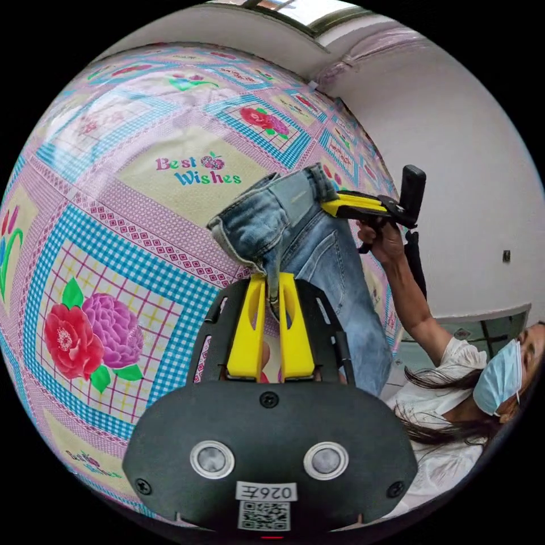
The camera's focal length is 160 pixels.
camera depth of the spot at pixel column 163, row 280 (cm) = 16
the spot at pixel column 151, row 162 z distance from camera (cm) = 15
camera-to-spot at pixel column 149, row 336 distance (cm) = 14
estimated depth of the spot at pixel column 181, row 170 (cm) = 18
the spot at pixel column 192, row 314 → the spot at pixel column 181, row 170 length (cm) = 20
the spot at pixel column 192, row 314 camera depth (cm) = 17
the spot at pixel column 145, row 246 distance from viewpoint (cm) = 15
